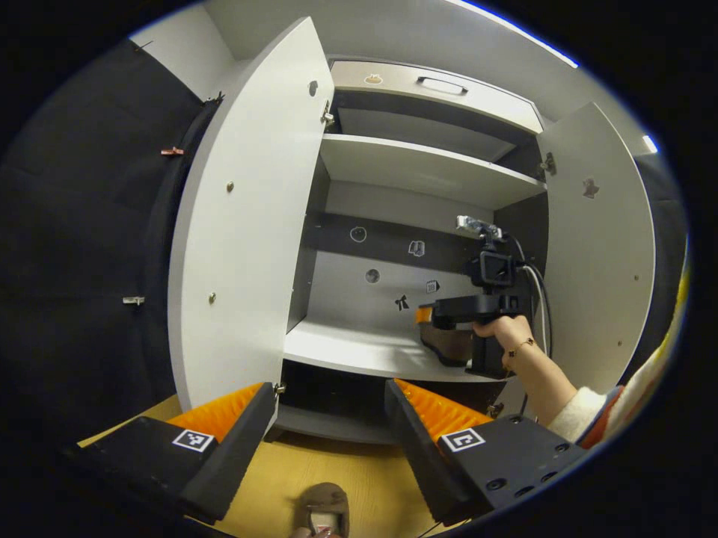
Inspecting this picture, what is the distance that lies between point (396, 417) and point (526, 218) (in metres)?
0.55

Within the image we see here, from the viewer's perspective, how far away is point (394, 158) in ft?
1.45

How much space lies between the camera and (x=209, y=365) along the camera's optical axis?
0.17 metres

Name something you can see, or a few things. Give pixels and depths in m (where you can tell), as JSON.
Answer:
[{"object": "shoe cabinet", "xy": [427, 169], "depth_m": 0.467}, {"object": "wooden floor", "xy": [368, 479]}]

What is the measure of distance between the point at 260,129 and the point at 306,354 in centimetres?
38.6

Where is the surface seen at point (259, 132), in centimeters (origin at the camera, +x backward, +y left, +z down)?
(-18.2, 9.0, -15.2)

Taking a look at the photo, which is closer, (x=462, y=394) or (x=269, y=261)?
(x=269, y=261)

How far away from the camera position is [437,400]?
0.355 ft

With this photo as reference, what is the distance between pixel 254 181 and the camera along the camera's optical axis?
20.2cm

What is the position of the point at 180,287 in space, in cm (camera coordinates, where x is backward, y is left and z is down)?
(-13.0, 12.1, 1.4)

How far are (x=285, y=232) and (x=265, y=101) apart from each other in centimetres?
19.8

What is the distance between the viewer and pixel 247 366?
24.9cm

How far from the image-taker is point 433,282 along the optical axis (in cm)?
63.2

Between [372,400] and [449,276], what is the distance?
42.5 cm

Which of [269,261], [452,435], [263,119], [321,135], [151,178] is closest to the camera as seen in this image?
[452,435]

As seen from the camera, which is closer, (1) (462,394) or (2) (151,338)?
(1) (462,394)

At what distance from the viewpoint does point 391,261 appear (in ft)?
2.09

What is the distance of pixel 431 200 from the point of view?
62.9 centimetres
